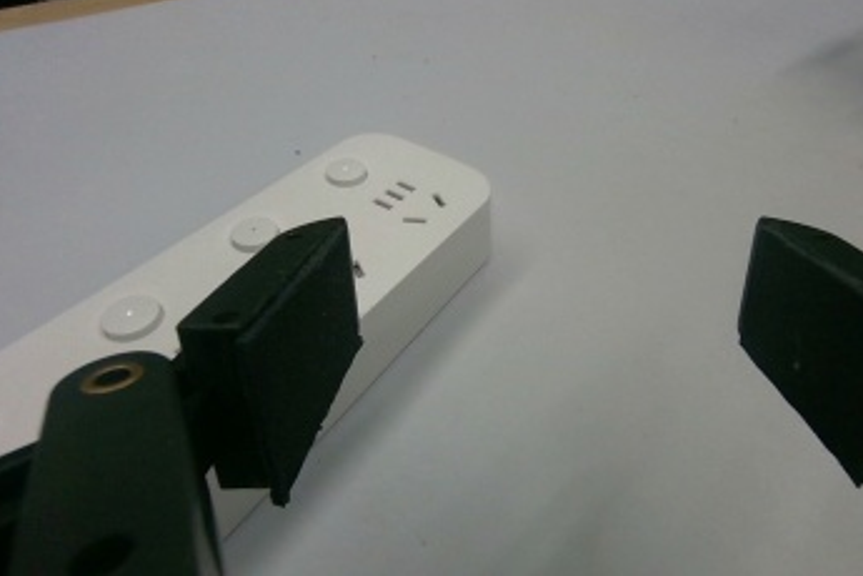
In this image, which is closer: the white power strip or the round button at pixel [131, 319]?
=> the round button
Please estimate how far the white power strip at pixel [411, 199] lies from the round button at pixel [131, 319]. Say it as you would aloud.
=> four inches
